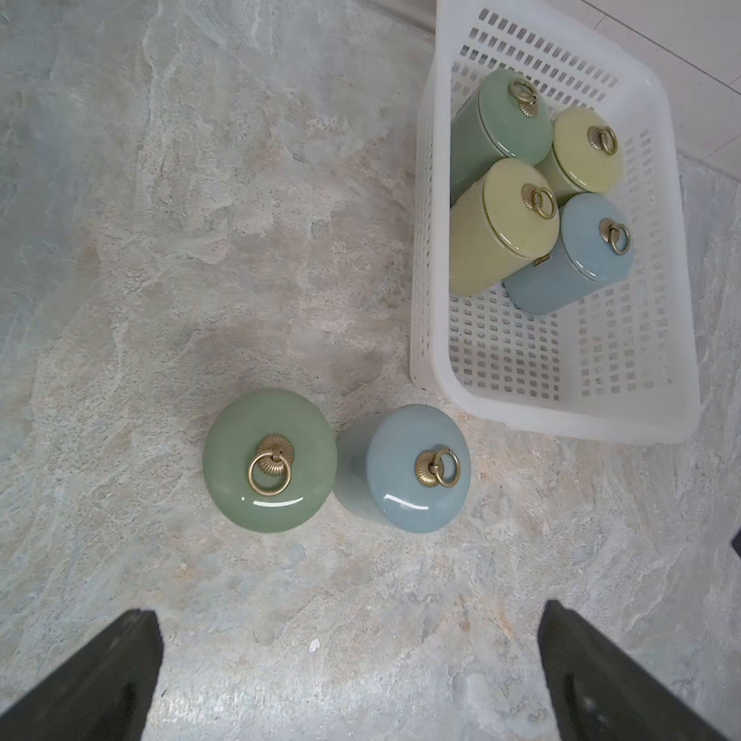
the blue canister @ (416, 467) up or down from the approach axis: Down
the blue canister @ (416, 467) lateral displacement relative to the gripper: Right by 40 millimetres
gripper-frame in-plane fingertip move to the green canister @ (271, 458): Left by 45 millimetres and down by 48 millimetres
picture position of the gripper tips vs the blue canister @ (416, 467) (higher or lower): Lower
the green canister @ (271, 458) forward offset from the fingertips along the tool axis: 125 millimetres
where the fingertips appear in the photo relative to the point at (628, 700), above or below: Above
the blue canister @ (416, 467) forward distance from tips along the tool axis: 152 millimetres
